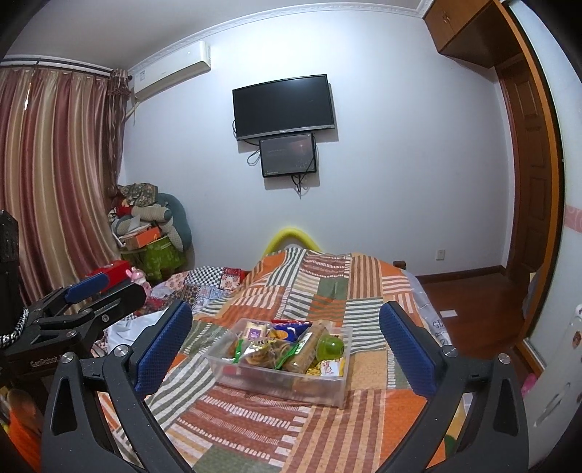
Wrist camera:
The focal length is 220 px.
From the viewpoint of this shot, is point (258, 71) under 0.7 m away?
No

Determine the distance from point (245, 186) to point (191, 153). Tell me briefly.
Estimated: 0.59 m.

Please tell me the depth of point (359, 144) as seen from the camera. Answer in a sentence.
I'd say 1.46 m.

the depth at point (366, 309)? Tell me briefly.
Maybe 0.64 m.

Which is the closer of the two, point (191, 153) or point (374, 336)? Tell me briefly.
point (374, 336)

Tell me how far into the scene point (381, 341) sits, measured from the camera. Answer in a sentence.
I'd estimate 0.46 m.

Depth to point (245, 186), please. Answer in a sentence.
That's 1.71 m.

